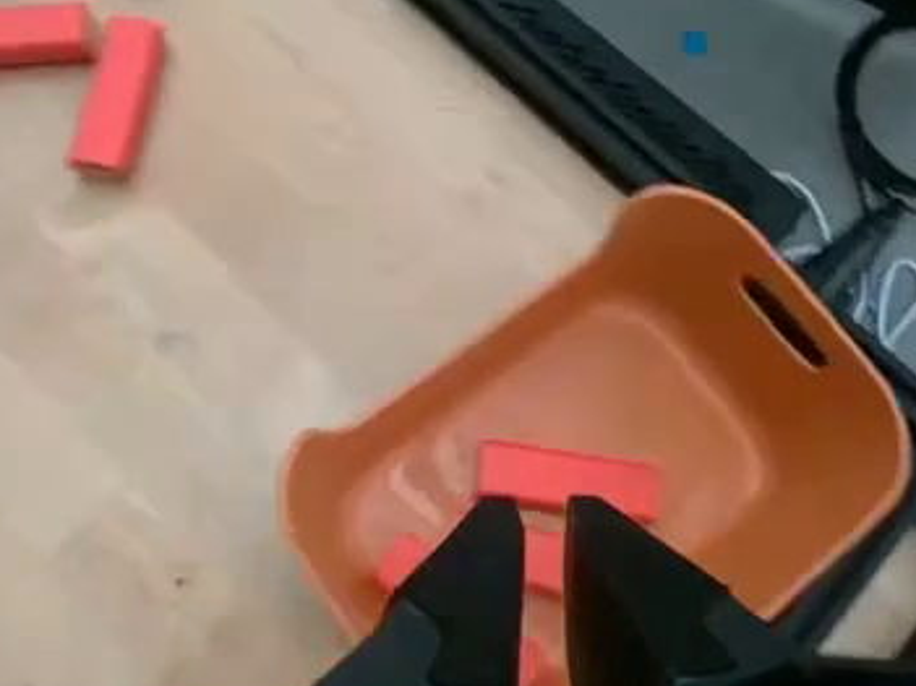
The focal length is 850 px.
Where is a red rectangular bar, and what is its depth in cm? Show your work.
Position in the image: (525, 470)
Edge pixels: (479, 467), (662, 496)
Size in the image = √((662 − 479)² + (496 − 467)²) = 185 px
Physical size ≈ 7.8 cm
Depth = focal length × physical size ÷ size in the image = 850 × 7.8 ÷ 185 = 35.8 cm
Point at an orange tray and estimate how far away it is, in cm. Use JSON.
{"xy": [677, 363], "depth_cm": 38.1}
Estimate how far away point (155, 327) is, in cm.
36.7
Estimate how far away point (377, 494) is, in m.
0.36
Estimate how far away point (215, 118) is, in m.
0.39
